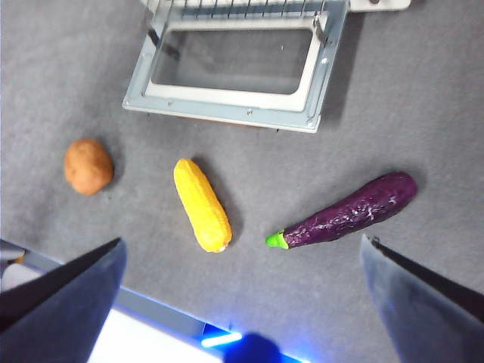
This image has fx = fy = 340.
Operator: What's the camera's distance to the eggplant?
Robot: 14.0 inches
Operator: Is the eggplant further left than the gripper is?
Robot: No
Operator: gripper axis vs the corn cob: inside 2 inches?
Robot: No
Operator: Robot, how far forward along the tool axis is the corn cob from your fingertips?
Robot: 10.3 inches
